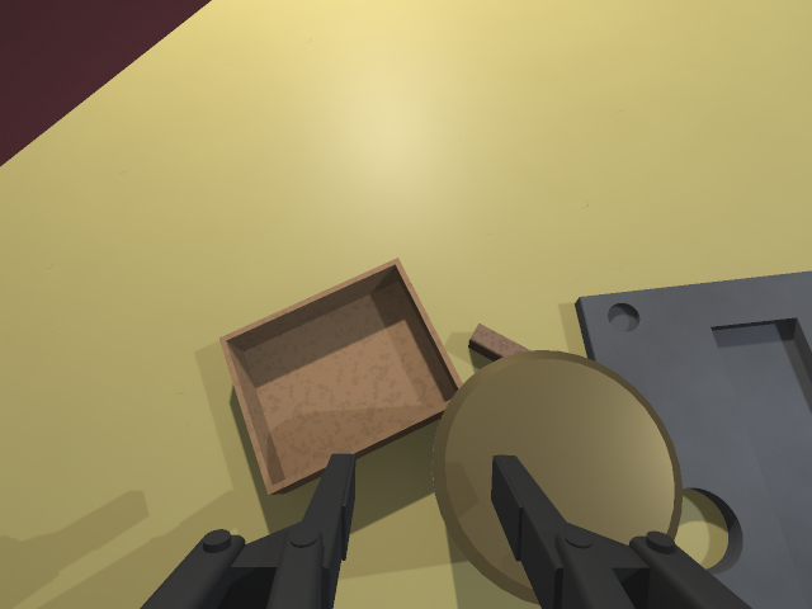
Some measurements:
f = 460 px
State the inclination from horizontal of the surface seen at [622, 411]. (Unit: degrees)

0

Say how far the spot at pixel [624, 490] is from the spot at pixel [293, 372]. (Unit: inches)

7.2

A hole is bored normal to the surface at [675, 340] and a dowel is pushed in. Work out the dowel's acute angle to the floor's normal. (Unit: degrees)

0

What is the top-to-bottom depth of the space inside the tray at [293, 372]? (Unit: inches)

0.9

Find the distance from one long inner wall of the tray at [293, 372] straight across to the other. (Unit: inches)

3.2

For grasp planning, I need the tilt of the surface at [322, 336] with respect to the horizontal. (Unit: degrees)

0

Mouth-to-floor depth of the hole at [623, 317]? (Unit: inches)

0.2

